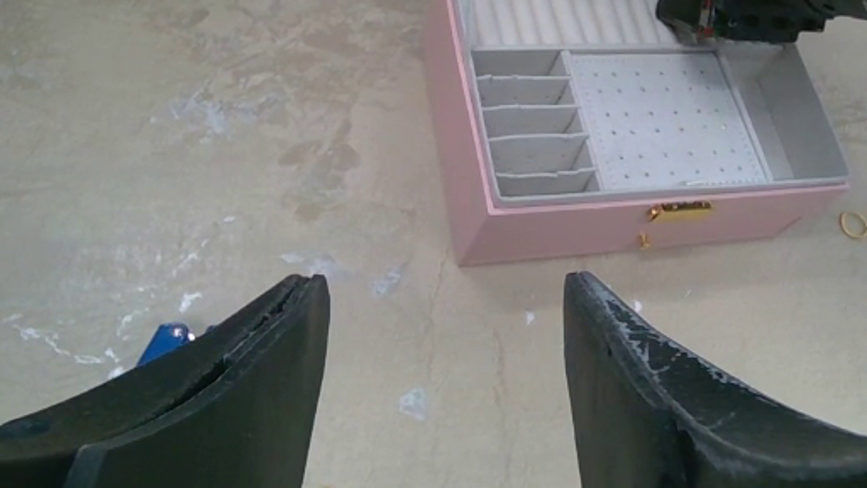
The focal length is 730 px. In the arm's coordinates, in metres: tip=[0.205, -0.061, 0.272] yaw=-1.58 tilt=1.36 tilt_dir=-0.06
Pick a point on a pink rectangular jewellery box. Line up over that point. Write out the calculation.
Pink rectangular jewellery box: at (627, 141)
Where the gripper would land: (351, 464)
Offset right in the picture ≈ 0.135 m
Offset up in the picture ≈ 0.166 m
Picture right, in the arm's axes = (cos(yaw), sin(yaw)) = (cos(-1.58), sin(-1.58)) = (-0.009, -1.000)
Picture up, in the arm's axes = (-sin(yaw), cos(yaw)) = (1.000, -0.009)
Move = offset right × picture right + offset up × picture up = 0.135 × (-0.009, -1.000) + 0.166 × (1.000, -0.009) = (0.165, -0.136) m
Goal = tip + move = (0.205, -0.061) + (0.165, -0.136) = (0.370, -0.197) m
Length of the move = √(0.165² + (-0.136)²) = 0.214 m
Lined up already (within 0.02 m)? 0.214 ≥ 0.02, so no
